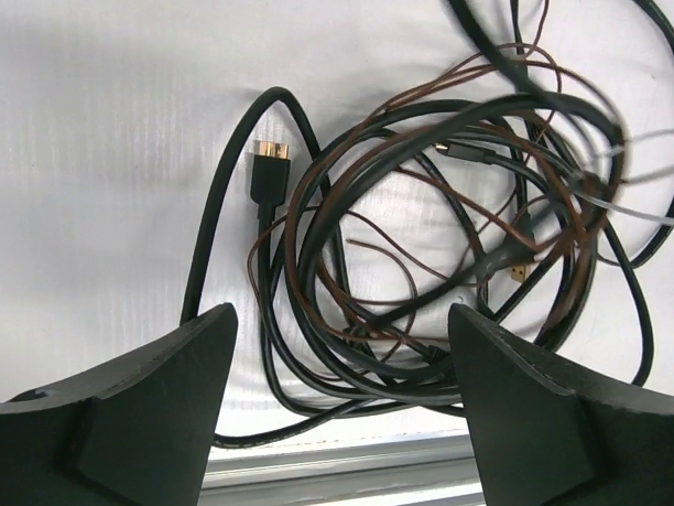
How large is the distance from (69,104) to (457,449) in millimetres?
282

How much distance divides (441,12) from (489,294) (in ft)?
0.49

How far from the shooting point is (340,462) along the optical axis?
250mm

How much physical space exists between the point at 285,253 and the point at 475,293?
114 millimetres

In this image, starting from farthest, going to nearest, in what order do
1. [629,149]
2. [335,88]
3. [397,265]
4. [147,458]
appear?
[629,149] → [397,265] → [335,88] → [147,458]

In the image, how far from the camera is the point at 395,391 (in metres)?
0.23

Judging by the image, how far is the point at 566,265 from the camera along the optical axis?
0.25 meters

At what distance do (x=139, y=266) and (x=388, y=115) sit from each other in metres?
0.13

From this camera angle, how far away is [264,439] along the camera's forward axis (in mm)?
223

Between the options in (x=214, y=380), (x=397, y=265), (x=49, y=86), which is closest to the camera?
(x=214, y=380)

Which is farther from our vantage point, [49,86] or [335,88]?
[335,88]

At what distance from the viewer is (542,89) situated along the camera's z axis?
8.67 inches

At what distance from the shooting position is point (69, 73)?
0.17 meters

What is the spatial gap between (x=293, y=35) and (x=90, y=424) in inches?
6.83

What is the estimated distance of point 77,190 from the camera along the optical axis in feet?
0.58

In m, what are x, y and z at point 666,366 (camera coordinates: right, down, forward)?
(0.240, 0.082, 0.305)

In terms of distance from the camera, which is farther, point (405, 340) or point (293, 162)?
point (405, 340)

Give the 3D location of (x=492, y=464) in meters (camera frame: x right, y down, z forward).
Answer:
(0.038, 0.052, 0.104)

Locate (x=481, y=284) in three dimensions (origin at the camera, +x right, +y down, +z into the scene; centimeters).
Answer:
(8.2, 1.9, 24.4)

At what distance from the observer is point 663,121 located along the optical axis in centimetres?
25.1

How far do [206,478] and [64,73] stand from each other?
0.673ft

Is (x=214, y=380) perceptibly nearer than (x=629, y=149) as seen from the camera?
Yes

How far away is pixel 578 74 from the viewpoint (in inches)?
9.12
